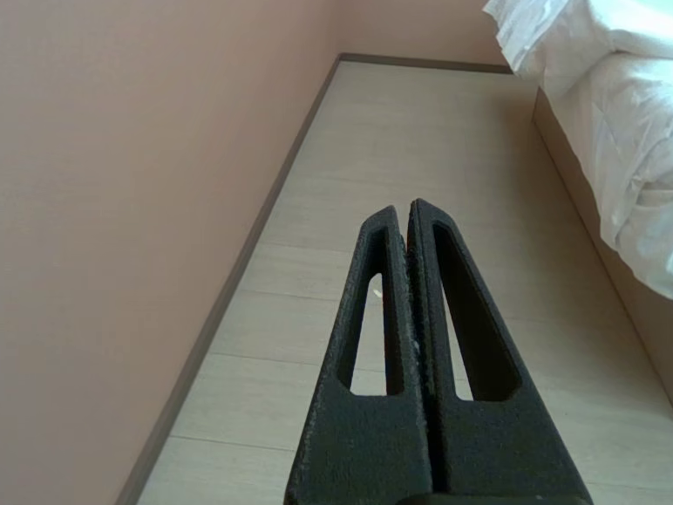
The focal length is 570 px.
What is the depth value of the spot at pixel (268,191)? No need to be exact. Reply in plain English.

The camera sees the spot at pixel (268,191) at a depth of 5 ft.

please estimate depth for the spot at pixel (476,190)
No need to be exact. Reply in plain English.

The range from the camera to the spot at pixel (476,190) is 6 ft.

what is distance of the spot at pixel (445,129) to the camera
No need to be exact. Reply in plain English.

The estimated depth of the spot at pixel (445,129) from the camera is 7 ft.

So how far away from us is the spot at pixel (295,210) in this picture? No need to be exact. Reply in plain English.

The z-distance from the camera to the spot at pixel (295,210) is 5 ft.

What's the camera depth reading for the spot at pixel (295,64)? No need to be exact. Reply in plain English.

Looking through the camera, the spot at pixel (295,64) is about 6 ft away.

